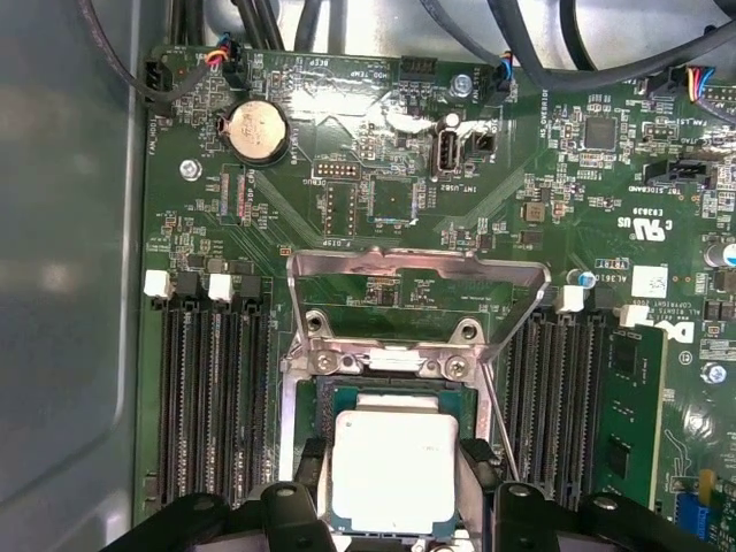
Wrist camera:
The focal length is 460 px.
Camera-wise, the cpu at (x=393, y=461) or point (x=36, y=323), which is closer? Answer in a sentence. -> Of the cpu at (x=393, y=461) and point (x=36, y=323), the one in front from the camera's view is point (x=36, y=323).
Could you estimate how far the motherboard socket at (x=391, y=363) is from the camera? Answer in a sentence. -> The estimated depth of the motherboard socket at (x=391, y=363) from the camera is 162 millimeters.
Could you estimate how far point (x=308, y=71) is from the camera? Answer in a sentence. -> The picture puts point (x=308, y=71) at a depth of 164 millimeters.
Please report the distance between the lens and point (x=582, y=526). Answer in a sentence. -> The camera sees point (x=582, y=526) at a depth of 105 millimeters.
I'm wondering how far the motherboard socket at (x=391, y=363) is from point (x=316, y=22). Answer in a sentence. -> In the real scene, point (x=316, y=22) and the motherboard socket at (x=391, y=363) are separated by 135 millimeters, point to point.
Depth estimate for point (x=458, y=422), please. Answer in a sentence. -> Along the camera's viewing axis, point (x=458, y=422) is 159 millimeters out.
